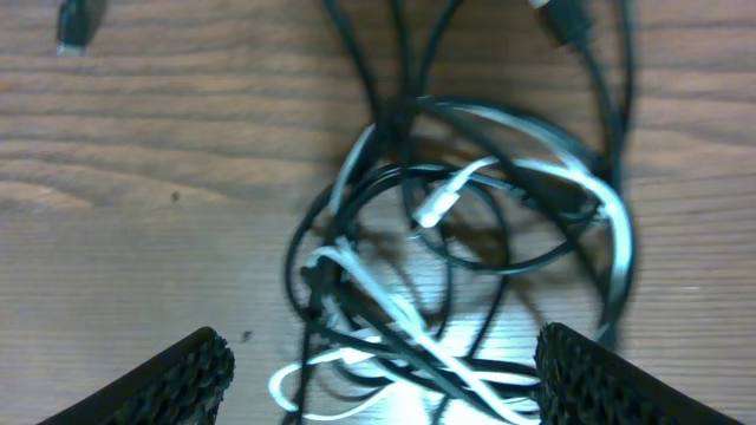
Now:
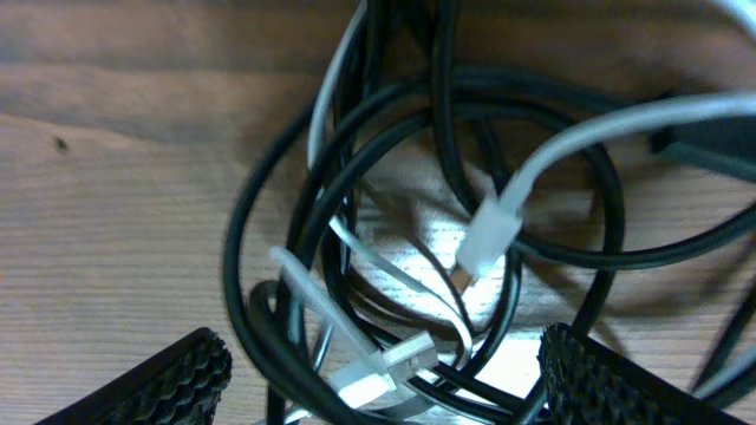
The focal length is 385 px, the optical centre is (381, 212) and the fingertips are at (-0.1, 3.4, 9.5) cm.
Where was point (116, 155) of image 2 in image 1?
[210, 204]
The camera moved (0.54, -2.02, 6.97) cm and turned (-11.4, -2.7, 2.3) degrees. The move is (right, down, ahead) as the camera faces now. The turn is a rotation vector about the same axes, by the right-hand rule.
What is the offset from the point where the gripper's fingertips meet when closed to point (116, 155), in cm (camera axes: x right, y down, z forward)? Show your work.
In image 1: (210, 204)
Lens distortion: small
Corrected for the turn = (210, 204) rotated by (11.4, 2.7, -2.3) degrees = (226, 134)
Parallax in x = 226 - 116 = 110 px
Pixels from centre = 226 - 381 = -155 px
Depth = (focal length · move right - pixels from centre · move ahead) / parallax = (385 · 0.54 - (-155) · 6.97) / 110 = (207.9 - (-1080.35)) / 110 = 1288.25 / 110 = 11.7 cm
Right of the camera ≈ -8.2 cm
Down from the camera ≈ -1.8 cm
Offset = (right, down, depth) - fingertips = (-8.2, -1.8, 11.7) - (-0.1, 3.4, 9.5) = (-8.1, -5.2, 2.2) cm
Between the fingers? no
